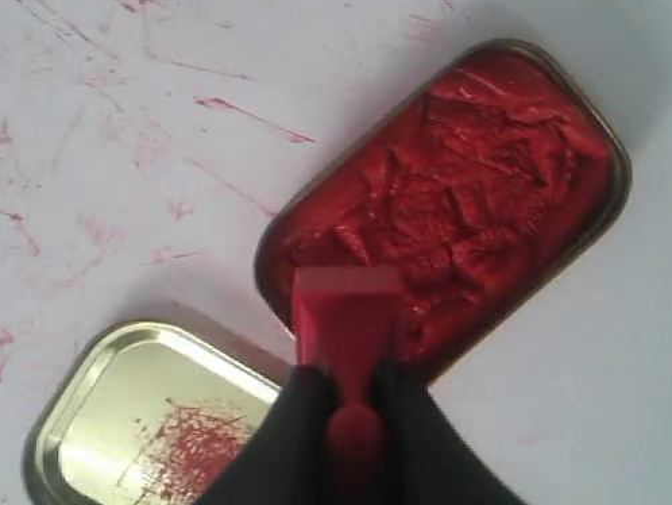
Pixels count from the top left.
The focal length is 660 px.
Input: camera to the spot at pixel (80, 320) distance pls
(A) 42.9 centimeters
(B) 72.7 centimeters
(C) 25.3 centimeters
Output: (C) 25.3 centimeters
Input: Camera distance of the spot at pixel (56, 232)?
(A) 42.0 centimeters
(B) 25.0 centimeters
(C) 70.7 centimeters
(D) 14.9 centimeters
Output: (B) 25.0 centimeters
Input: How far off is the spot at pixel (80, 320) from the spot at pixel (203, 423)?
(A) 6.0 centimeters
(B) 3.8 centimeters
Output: (A) 6.0 centimeters
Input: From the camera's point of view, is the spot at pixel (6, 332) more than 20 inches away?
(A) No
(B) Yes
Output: (A) No
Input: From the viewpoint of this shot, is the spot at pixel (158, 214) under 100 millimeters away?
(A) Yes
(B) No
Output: (B) No
